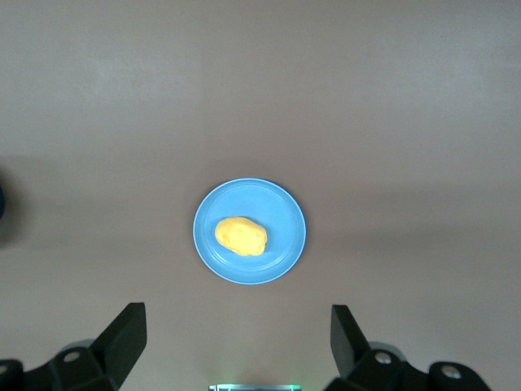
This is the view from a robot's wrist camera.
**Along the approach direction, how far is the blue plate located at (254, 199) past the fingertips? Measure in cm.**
About 39.3 cm along the axis.

